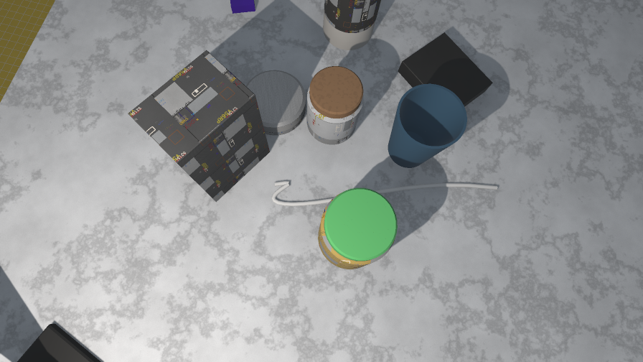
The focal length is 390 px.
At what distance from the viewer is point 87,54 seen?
0.56m

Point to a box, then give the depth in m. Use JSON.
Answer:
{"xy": [445, 70], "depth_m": 0.543}

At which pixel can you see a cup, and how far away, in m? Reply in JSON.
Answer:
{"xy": [425, 124], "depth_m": 0.513}

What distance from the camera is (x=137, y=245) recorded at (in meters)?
0.49

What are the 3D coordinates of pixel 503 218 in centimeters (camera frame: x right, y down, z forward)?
(24.4, 5.0, 51.6)

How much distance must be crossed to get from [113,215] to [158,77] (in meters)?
0.20

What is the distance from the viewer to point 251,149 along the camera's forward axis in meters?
0.47

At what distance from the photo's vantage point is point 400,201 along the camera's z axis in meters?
0.52

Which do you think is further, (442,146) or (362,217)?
(442,146)

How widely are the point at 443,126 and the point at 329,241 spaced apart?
216 mm

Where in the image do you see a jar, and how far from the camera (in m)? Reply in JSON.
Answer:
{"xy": [357, 228], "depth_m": 0.388}

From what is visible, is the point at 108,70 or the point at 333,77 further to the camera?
the point at 108,70

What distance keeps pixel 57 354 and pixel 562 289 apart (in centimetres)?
61.4

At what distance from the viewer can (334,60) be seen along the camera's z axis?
571mm

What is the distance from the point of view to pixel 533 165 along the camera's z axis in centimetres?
53.9

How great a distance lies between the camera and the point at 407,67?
0.54 m

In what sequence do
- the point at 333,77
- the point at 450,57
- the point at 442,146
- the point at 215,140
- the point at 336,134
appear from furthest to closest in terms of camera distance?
the point at 450,57 → the point at 336,134 → the point at 333,77 → the point at 442,146 → the point at 215,140

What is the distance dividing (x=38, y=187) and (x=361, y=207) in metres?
0.42

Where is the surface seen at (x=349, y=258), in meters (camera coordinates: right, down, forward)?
(0.028, 0.078, 0.387)

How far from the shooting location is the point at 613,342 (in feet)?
1.57
